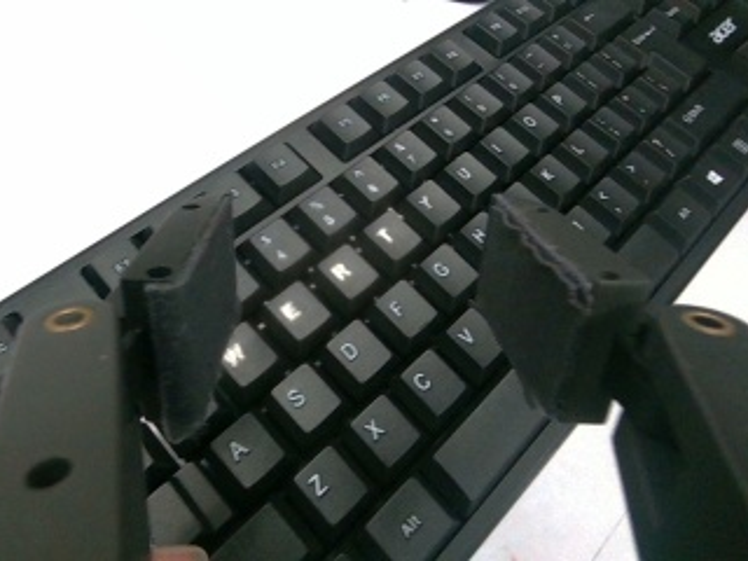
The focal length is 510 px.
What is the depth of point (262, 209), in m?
0.153
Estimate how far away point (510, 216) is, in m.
0.101
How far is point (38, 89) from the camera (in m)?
0.190
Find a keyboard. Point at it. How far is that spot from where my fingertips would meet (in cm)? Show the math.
Where the fingertips would meet: pixel (347, 258), depth ≈ 10.8 cm
Keyboard: pixel (615, 111), depth ≈ 19.0 cm
Forward = object depth - fingertip depth = 19.0 - 10.8 = 8.2 cm
Right of the fingertips ≈ 10.5 cm
Down from the fingertips ≈ -5.9 cm
Distance = √(forward² + right² + down²) = √(8.2² + 10.5² + (-5.9)²) = 14.6 cm
